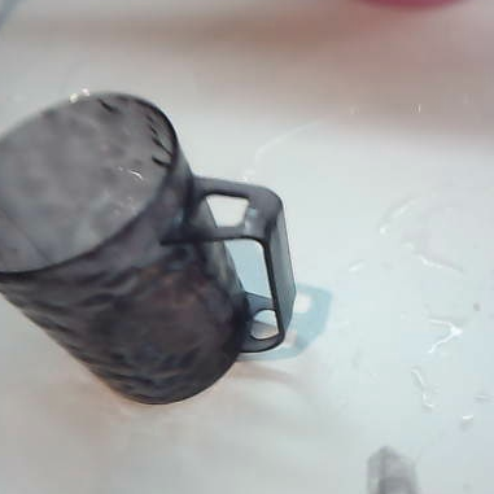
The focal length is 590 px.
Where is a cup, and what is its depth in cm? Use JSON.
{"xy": [114, 272], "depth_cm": 16.7}
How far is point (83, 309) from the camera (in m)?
0.174
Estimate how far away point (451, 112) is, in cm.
28.3
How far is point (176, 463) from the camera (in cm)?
22.0
